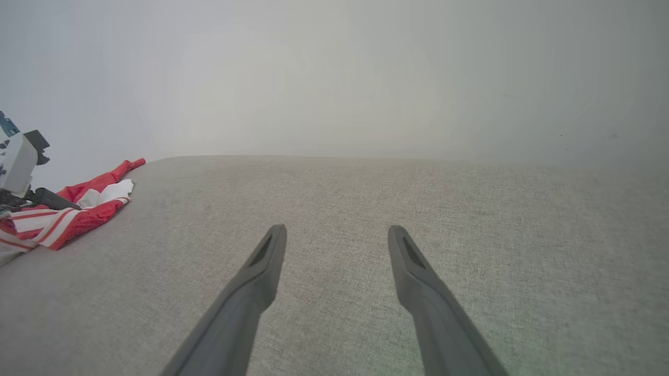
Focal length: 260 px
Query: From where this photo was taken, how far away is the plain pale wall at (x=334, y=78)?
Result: Around 47.4 cm.
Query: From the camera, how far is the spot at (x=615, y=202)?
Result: Maybe 18.0 cm.
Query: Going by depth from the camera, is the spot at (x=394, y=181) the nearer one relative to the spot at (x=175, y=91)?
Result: yes
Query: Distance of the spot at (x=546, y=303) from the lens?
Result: I'd say 13.0 cm.
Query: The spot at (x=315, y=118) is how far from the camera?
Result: Close to 53.5 cm.
